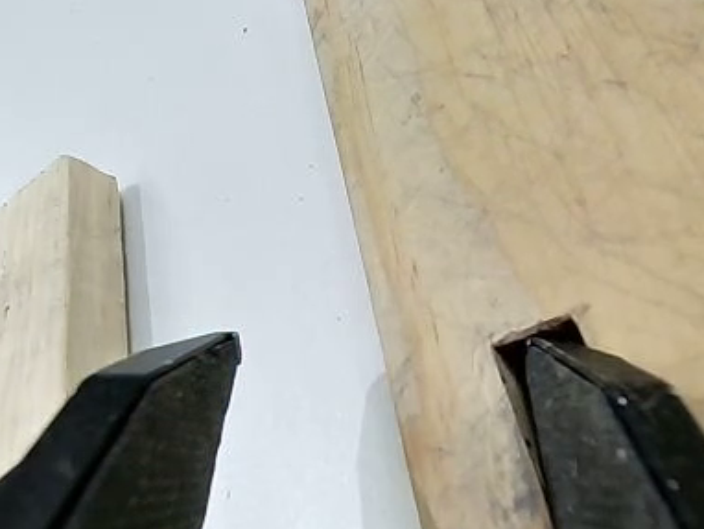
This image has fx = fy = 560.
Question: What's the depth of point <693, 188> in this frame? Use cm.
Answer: 9.5 cm.

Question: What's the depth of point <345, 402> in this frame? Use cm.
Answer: 13.3 cm.

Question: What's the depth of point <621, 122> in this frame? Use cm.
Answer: 10.7 cm.

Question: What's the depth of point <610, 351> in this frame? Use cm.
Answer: 8.8 cm.

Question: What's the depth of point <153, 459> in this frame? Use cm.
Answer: 7.0 cm.

